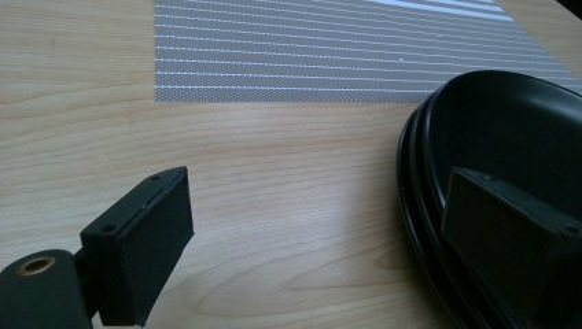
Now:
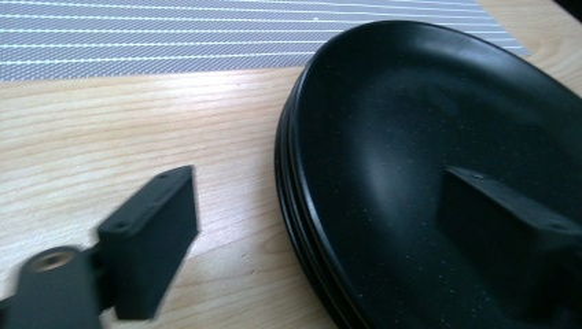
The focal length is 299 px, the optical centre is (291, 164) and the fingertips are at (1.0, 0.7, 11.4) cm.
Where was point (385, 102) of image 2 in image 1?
[483, 143]
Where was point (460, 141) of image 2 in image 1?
[554, 184]
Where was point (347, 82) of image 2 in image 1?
[455, 123]
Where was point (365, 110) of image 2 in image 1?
[469, 149]
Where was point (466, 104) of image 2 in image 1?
[555, 150]
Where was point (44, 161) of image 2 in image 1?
[203, 170]
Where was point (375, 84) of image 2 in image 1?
[475, 126]
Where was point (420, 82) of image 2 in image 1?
[513, 128]
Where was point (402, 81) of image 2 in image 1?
[497, 125]
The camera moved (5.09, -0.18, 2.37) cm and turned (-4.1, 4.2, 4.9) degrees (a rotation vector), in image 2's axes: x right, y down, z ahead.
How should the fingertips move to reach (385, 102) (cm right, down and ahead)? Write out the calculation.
In image 1: (483, 143)
Lens distortion: small
Without the rotation = (483, 143) rotated by (4.1, -4.2, -4.9) degrees = (452, 108)
Shift in x = 452 − 385 = 67 px
Pixels from centre = 452 − 291 = 161 px
Depth = (focal length × move right − pixels from centre × move ahead) ÷ shift = (299 × 5.09 − 161 × 2.37) ÷ 67 = (1521.91 − 381.57) ÷ 67 = 1140.34 ÷ 67 = 17.0 cm
Right of the camera = (x − centre x) × depth ÷ focal length = (385 − 291) × 17.0 ÷ 299 = 5.3 cm
Down from the camera = (y − centre y) × depth ÷ focal length = (102 − 164) × 17.0 ÷ 299 = -3.5 cm
From the fingertips = (right, down, depth) − fingertips = (5.3, -3.5, 17.0) − (1.0, 0.7, 11.4) = (4.3, -4.2, 5.6) cm
Between the fingers? no
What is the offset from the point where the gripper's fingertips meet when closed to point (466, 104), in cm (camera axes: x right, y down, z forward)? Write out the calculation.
In image 1: (555, 150)
Lens distortion: small
Without the rotation = (555, 150) rotated by (4.1, -4.2, -4.9) degrees = (517, 109)
Shift in x = 517 − 466 = 51 px
Pixels from centre = 517 − 291 = 226 px
Depth = (focal length × move right − pixels from centre × move ahead) ÷ shift = (299 × 5.09 − 226 × 2.37) ÷ 51 = (1521.91 − 535.62) ÷ 51 = 986.29 ÷ 51 = 19.3 cm
Right of the camera = (x − centre x) × depth ÷ focal length = (466 − 291) × 19.3 ÷ 299 = 11.3 cm
Down from the camera = (y − centre y) × depth ÷ focal length = (104 − 164) × 19.3 ÷ 299 = -3.9 cm
From the fingertips = (right, down, depth) − fingertips = (11.3, -3.9, 19.3) − (1.0, 0.7, 11.4) = (10.3, -4.6, 7.9) cm
Between the fingers? no
